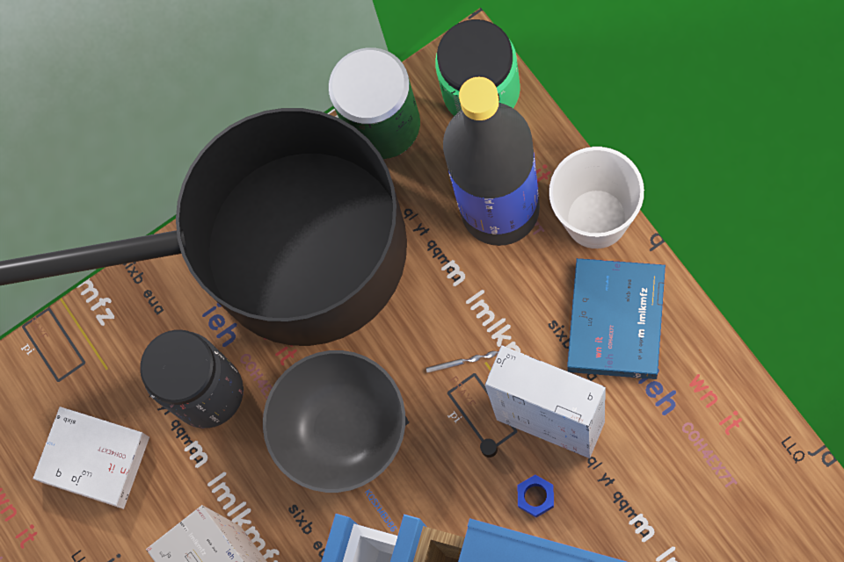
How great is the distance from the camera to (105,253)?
4.959 feet

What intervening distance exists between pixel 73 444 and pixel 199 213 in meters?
0.244

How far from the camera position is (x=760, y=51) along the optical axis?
2.535 m

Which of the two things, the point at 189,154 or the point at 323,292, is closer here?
the point at 323,292

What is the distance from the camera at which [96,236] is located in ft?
8.056

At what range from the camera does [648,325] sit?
154.9cm

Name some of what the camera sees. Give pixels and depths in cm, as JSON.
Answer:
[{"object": "jar", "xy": [191, 378], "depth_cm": 147.6}]

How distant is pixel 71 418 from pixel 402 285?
0.333 metres

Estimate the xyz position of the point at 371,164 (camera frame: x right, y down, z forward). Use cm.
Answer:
(-4.7, -10.9, 159.3)

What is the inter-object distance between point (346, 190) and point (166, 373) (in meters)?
0.273

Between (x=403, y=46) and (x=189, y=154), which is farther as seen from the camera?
(x=403, y=46)

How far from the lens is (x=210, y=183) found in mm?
1591

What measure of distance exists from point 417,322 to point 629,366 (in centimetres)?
20.5

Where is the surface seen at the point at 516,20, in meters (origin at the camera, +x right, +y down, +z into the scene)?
(0.144, -0.398, 2.587)

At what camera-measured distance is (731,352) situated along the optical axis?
5.119ft

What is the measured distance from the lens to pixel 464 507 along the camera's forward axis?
1.549 meters

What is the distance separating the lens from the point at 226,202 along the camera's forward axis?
5.389ft

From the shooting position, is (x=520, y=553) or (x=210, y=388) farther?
(x=210, y=388)
